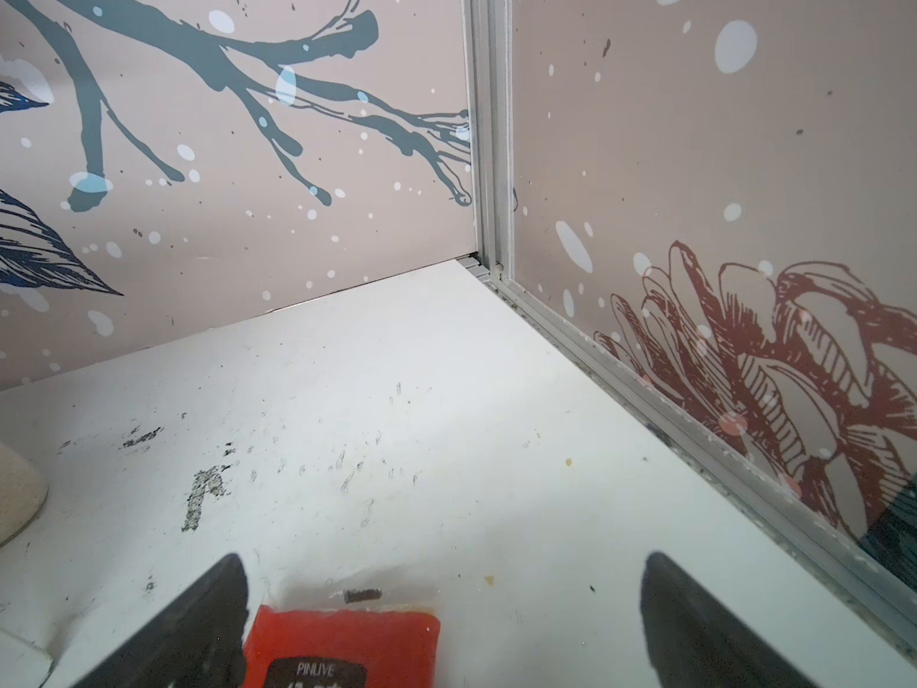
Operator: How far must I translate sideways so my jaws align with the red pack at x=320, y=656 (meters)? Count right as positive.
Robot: -0.049
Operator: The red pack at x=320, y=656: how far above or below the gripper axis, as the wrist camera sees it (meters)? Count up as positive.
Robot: -0.089
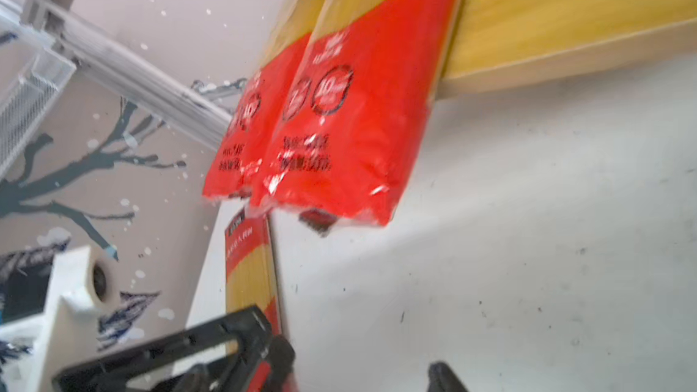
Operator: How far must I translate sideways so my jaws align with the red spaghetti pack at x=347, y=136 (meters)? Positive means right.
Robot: 0.012
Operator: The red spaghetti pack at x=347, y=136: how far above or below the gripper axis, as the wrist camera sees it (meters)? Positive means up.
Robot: 0.025
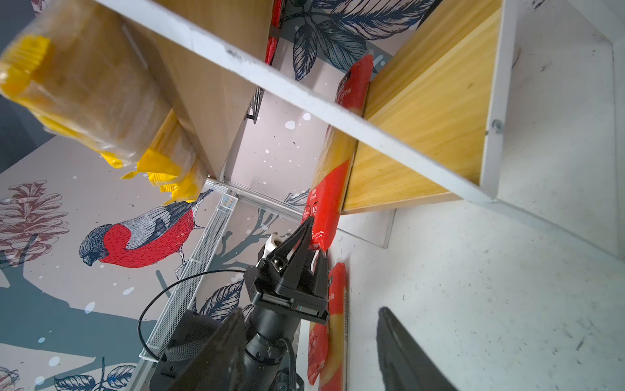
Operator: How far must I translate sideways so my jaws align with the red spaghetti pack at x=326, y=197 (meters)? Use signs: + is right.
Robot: 0.022
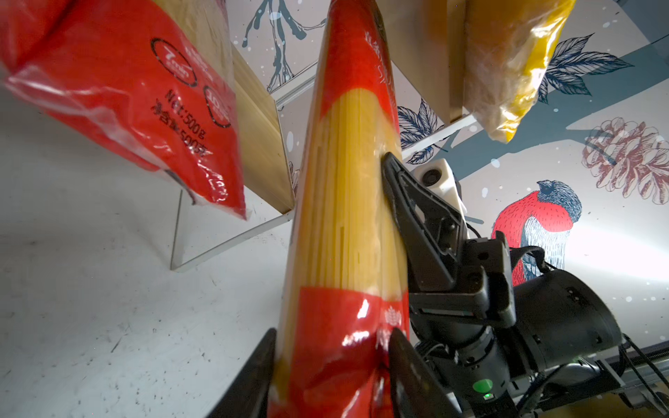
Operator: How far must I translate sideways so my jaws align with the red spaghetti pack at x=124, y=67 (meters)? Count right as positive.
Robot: -0.072
